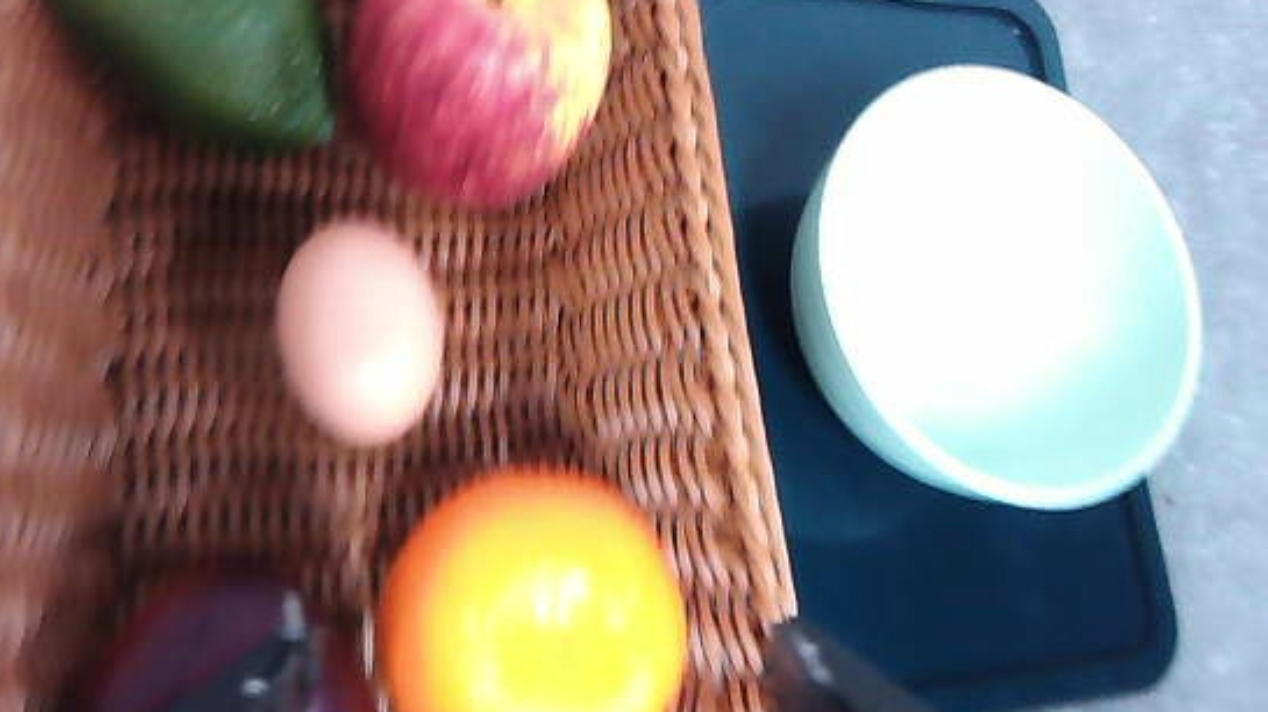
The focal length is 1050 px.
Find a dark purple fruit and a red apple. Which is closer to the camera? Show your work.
Dark purple fruit: pixel (164, 666), depth ≈ 22.3 cm
Red apple: pixel (480, 52), depth ≈ 26.1 cm
Depths: 22.3 < 26.1
Answer: dark purple fruit
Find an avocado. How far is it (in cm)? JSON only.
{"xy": [187, 1], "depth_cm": 25.9}
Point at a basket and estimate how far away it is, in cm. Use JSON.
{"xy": [699, 340], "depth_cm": 29.1}
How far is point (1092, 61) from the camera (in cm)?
44.0
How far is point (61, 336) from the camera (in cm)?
26.2
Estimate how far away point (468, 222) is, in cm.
32.9
